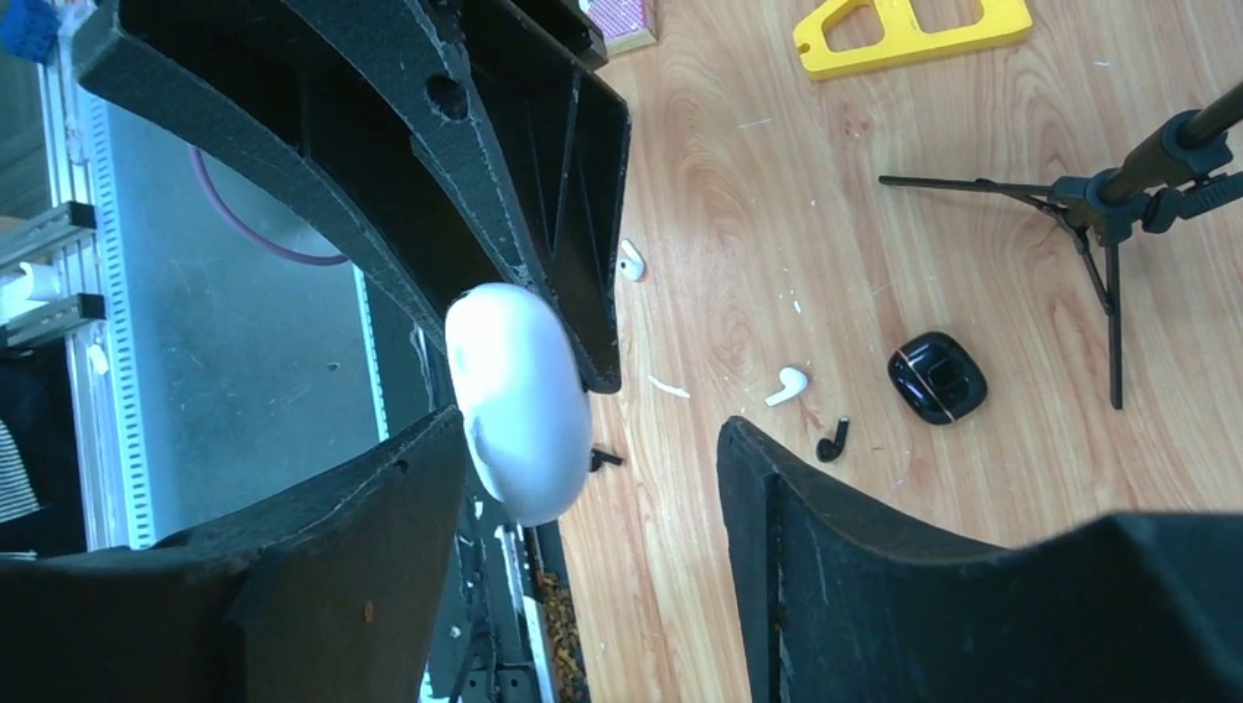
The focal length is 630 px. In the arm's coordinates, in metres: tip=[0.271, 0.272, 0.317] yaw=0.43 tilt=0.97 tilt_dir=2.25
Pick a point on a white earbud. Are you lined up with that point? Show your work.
White earbud: at (792, 377)
Spot straight below the gripper: (590, 423)
Gap right in the picture ≈ 0.019 m
Gap up in the picture ≈ 0.012 m
Picture right, in the arm's axes = (cos(yaw), sin(yaw)) = (cos(0.43), sin(0.43)) = (0.909, 0.417)
Picture up, in the arm's axes = (-sin(yaw), cos(yaw)) = (-0.417, 0.909)
Move = gap right * picture right + gap up * picture up = 0.019 * (0.909, 0.417) + 0.012 * (-0.417, 0.909) = (0.012, 0.019) m
New position = tip + move = (0.271, 0.272) + (0.012, 0.019) = (0.283, 0.291) m
Distance to move = sqrt(0.012^2 + 0.019^2) = 0.022 m
Lined up (within 0.02 m)? 0.022 >= 0.02, so no
